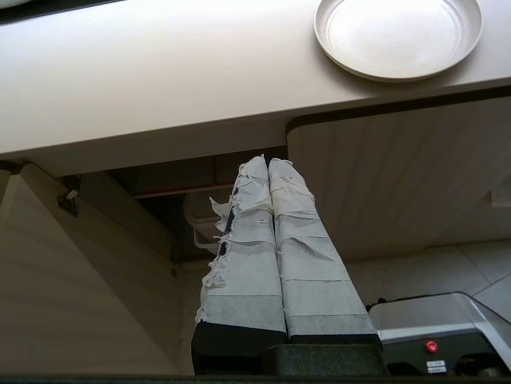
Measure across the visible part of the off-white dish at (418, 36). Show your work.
Real span ≈ 19.3 cm
Edges: (317, 36), (479, 36)
Apparent span = 479 - 317 = 162 px
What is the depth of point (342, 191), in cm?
68.8
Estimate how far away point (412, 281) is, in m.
1.177
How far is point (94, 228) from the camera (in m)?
0.707
